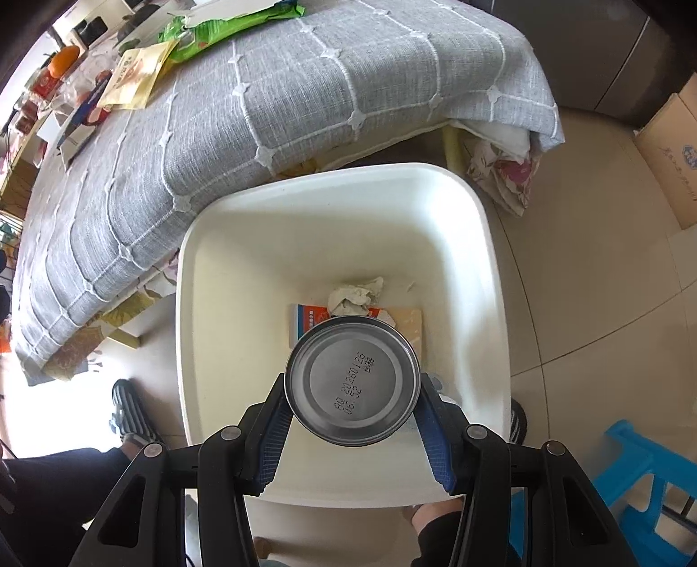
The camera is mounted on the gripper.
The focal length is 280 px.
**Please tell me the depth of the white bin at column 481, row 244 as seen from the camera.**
Roughly 16.1 centimetres

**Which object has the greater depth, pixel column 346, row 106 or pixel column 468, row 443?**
Pixel column 346, row 106

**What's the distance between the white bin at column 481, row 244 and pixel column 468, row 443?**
Roughly 13.0 centimetres

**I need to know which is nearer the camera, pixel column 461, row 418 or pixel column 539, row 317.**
Pixel column 461, row 418

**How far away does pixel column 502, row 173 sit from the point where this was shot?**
Roughly 30.8 centimetres

